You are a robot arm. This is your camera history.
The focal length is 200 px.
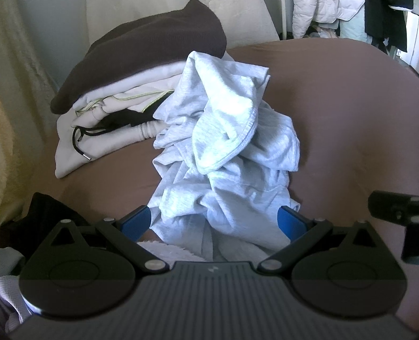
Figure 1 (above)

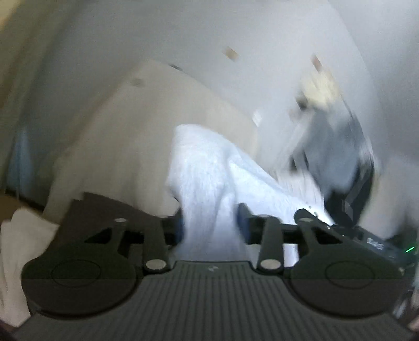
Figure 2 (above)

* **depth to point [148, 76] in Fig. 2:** 0.615 m
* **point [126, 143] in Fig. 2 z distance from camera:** 0.614 m
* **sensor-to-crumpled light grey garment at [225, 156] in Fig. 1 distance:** 0.208 m
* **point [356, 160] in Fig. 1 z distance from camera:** 0.283 m
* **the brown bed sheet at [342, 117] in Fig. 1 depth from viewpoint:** 0.344 m
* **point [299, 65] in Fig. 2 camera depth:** 1.061 m
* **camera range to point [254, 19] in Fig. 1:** 0.668 m
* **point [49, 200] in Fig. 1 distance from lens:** 0.257 m
